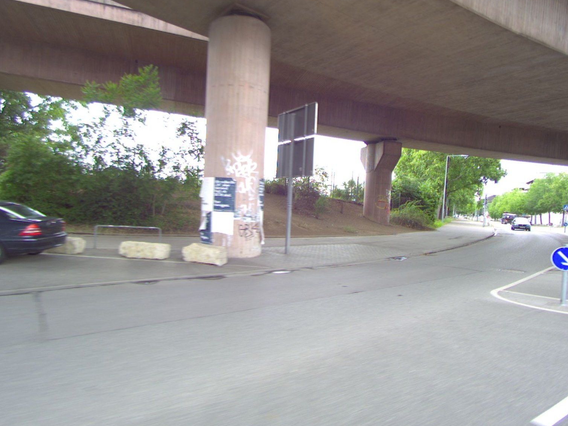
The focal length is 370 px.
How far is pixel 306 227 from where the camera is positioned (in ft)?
66.9

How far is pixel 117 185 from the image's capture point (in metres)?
15.7

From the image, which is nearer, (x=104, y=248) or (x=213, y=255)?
(x=213, y=255)

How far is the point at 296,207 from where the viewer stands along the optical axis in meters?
24.3

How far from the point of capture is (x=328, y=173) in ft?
102

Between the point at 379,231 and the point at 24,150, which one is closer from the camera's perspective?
the point at 24,150

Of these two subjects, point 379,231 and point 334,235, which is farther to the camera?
point 379,231

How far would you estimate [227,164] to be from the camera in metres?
11.1

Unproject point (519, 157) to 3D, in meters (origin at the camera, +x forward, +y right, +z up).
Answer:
(33.46, 20.58, 4.64)

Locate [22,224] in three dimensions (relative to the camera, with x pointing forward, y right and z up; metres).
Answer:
(8.31, -6.06, -0.26)

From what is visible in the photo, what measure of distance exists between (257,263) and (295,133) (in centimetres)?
495

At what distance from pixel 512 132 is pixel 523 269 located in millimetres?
23157

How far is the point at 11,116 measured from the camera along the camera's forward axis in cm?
2512

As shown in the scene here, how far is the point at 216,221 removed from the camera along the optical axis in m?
11.2

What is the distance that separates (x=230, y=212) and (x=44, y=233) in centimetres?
485

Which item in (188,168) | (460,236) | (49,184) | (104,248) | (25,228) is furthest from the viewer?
(460,236)

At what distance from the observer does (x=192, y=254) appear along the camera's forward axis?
10159 millimetres

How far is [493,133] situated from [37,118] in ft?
114

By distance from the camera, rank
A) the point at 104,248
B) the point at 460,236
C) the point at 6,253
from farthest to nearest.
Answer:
the point at 460,236
the point at 104,248
the point at 6,253

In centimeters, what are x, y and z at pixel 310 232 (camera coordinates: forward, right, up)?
(1861, 133, -96)

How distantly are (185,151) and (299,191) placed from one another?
12.5 meters

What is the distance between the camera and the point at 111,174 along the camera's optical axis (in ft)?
57.6

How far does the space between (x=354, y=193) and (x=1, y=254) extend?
98.4 ft
